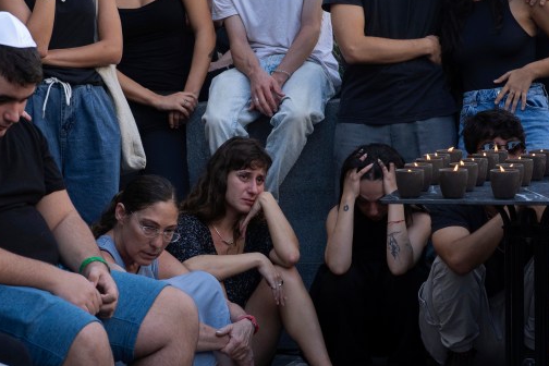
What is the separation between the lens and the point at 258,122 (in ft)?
22.0

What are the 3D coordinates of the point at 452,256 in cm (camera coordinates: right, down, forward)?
(73, 30, 551)

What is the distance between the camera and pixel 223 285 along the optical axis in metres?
5.98

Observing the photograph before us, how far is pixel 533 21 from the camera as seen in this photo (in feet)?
20.5

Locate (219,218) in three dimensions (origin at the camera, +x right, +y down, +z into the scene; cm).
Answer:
(-25, 16, 602)

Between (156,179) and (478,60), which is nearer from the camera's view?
(156,179)

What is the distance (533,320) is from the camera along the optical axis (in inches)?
228

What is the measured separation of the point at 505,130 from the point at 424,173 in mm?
994

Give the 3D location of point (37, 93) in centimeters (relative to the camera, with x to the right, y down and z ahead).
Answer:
(-104, -40, 582)

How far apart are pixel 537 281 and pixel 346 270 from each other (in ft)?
3.85

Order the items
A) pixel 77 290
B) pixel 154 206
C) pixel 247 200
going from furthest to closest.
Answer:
pixel 247 200 > pixel 154 206 > pixel 77 290

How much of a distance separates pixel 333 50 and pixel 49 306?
333 cm

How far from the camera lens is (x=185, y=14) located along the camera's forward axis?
21.9ft

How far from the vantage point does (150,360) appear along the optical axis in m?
4.39

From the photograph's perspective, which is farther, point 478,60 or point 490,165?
point 478,60

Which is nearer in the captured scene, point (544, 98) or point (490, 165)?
point (490, 165)

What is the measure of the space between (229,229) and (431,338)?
1.02 m

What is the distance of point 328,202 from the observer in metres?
6.81

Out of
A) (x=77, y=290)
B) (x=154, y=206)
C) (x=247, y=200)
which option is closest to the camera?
(x=77, y=290)

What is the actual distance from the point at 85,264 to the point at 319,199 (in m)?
2.50

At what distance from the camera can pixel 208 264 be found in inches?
229

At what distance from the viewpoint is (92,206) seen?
19.0 ft

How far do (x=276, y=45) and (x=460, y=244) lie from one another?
1.71 meters
